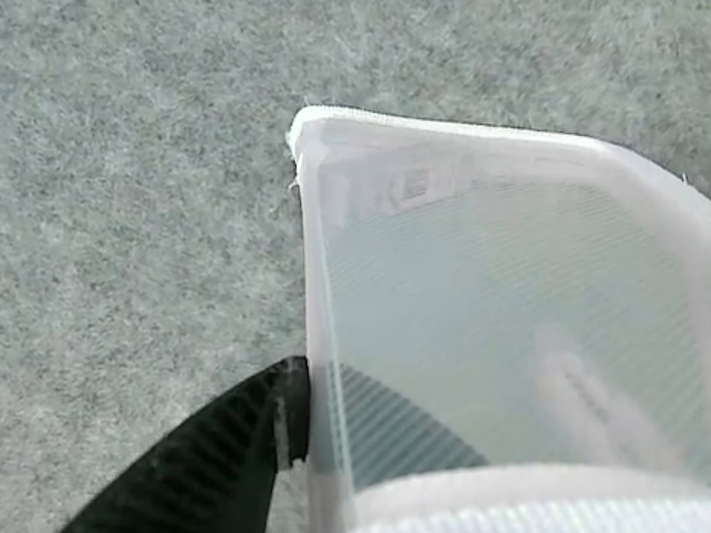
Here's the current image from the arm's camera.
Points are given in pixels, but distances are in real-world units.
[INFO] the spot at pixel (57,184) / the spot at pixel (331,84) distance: 10.7 centimetres.
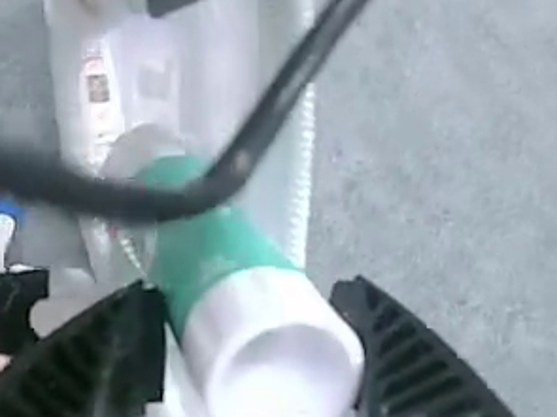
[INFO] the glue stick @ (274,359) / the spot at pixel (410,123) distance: 32.4 centimetres.
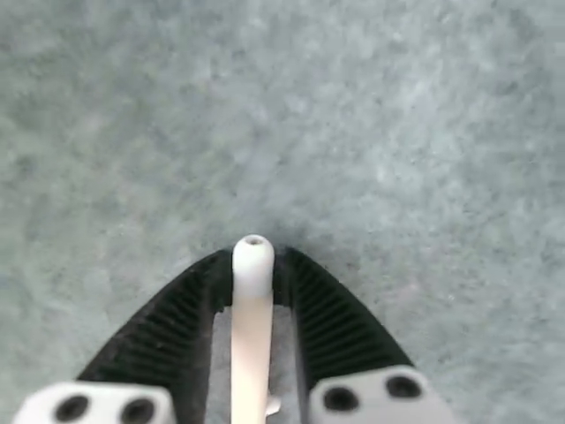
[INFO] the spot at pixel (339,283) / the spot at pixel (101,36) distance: 8.3 centimetres.
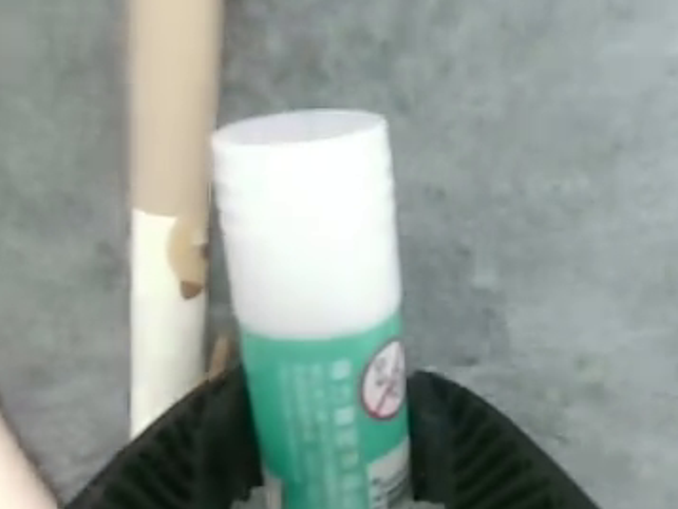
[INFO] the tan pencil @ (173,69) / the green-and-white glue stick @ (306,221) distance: 2.7 centimetres.
